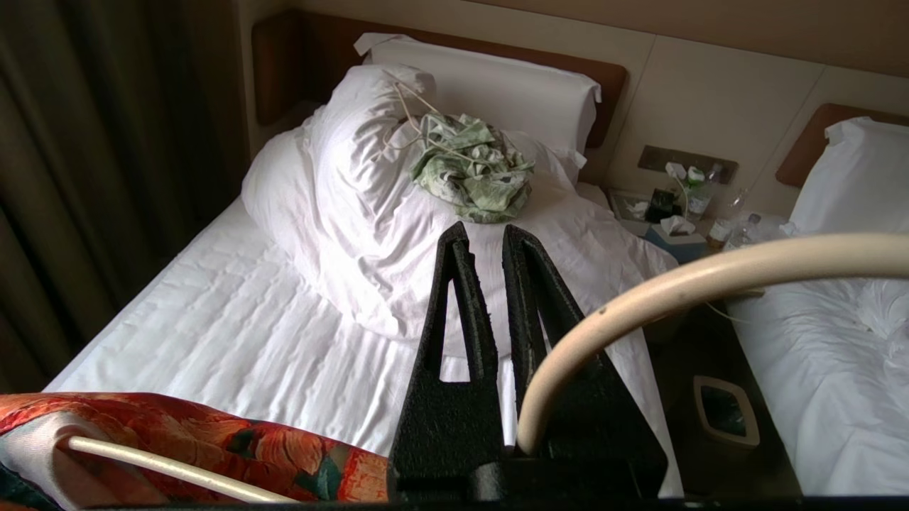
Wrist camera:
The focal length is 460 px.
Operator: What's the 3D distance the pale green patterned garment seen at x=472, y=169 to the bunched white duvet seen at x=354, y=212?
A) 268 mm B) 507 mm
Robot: A) 268 mm
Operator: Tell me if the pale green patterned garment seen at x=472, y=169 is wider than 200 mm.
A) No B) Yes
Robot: B) Yes
